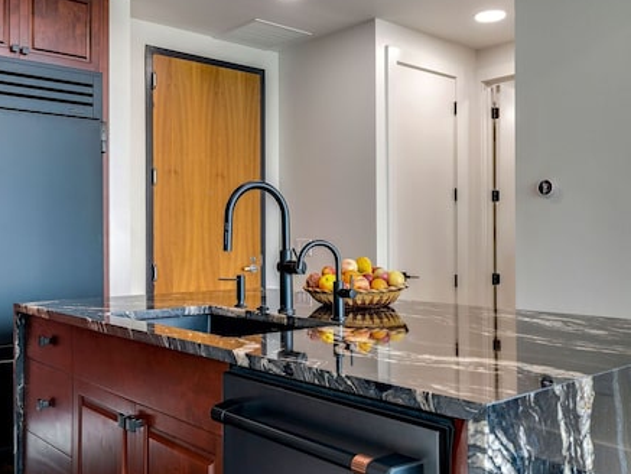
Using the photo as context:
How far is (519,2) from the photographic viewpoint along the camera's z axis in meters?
3.58

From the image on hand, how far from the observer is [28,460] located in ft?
7.59

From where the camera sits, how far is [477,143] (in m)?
5.05

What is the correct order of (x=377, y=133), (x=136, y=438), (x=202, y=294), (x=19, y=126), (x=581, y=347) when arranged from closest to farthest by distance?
(x=581, y=347) → (x=136, y=438) → (x=202, y=294) → (x=19, y=126) → (x=377, y=133)

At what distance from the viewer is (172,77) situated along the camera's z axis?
4460mm

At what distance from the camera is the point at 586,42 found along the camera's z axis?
10.8 ft

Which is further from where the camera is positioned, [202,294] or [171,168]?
[171,168]

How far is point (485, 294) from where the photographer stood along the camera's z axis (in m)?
5.08

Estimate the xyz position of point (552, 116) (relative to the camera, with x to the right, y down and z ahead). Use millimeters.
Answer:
(1191, -608, 3459)

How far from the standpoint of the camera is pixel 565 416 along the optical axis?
1.04 metres

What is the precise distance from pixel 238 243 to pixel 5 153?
188cm

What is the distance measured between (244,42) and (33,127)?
1.85 metres

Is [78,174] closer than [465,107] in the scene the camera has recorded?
Yes

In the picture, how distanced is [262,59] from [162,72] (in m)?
0.88

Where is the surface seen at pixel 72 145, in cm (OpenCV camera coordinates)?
(-131, -50, 360)

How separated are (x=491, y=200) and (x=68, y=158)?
9.86 feet

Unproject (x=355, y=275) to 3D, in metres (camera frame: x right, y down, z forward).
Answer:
(0.13, 0.12, 2.18)

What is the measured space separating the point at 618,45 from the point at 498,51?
1.83 meters

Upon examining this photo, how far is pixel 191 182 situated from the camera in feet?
15.0

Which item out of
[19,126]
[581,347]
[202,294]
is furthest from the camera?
[19,126]

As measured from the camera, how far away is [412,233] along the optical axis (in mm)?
4641

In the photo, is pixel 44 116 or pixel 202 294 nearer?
pixel 202 294

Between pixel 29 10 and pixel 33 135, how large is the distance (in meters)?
0.66
